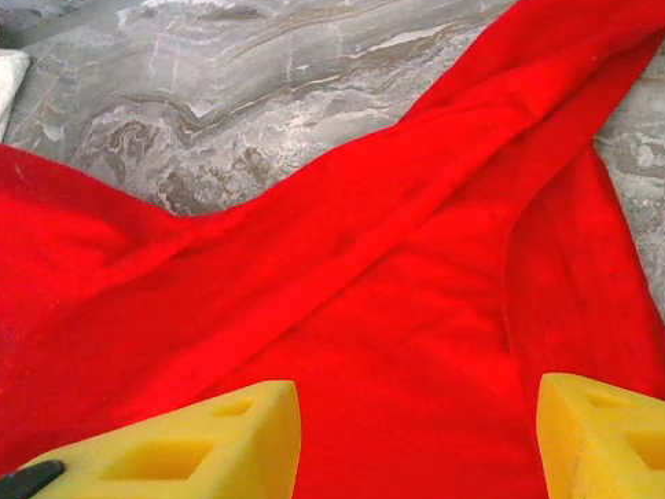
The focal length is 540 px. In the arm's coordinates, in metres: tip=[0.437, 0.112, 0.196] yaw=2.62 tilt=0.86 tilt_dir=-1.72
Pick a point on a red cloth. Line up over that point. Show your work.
Red cloth: at (445, 261)
Going straight down, the gripper lands at: (565, 394)
Error right in the picture ≈ -0.054 m
Error up in the picture ≈ 0.067 m
Picture right, in the arm's axes = (cos(yaw), sin(yaw)) = (cos(2.62), sin(2.62)) = (-0.867, 0.498)
Picture up, in the arm's axes = (-sin(yaw), cos(yaw)) = (-0.498, -0.867)
Move = error right * picture right + error up * picture up = -0.054 * (-0.867, 0.498) + 0.067 * (-0.498, -0.867) = (0.013, -0.085) m
Goal = tip + move = (0.437, 0.112) + (0.013, -0.085) = (0.450, 0.027) m
Length of the move = sqrt(0.013^2 + (-0.085)^2) = 0.086 m
Lined up already (within 0.02 m)? 0.086 >= 0.02, so no
